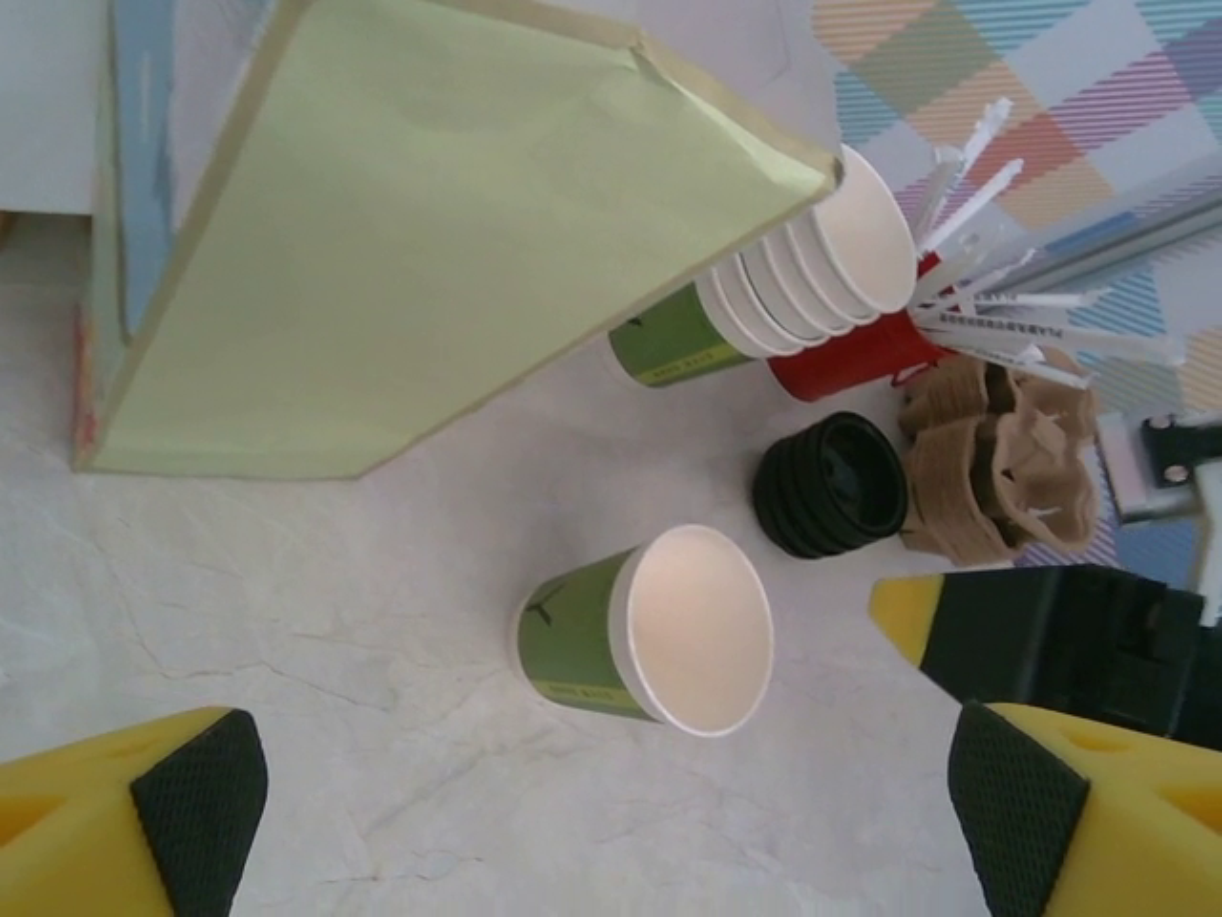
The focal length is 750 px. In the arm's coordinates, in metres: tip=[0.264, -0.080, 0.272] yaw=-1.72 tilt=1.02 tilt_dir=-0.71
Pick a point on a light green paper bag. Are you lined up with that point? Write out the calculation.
Light green paper bag: at (440, 232)
Spot straight below the gripper: (157, 741)
Error right in the image ≈ -0.008 m, after correcting for the viewing angle (in raw pixels, the point is right of the landing spot)
Error up in the image ≈ 0.095 m
Image right, in the arm's axes = (cos(yaw), sin(yaw)) = (cos(-1.72), sin(-1.72)) = (-0.149, -0.989)
Image up, in the arm's axes = (-sin(yaw), cos(yaw)) = (0.989, -0.149)
Move = error right * image right + error up * image up = -0.008 * (-0.149, -0.989) + 0.095 * (0.989, -0.149) = (0.095, -0.006) m
Goal = tip + move = (0.264, -0.080) + (0.095, -0.006) = (0.359, -0.086) m
Length of the move = sqrt(0.095^2 + (-0.006)^2) = 0.095 m
Lined up (within 0.02 m)? 0.095 >= 0.02, so no
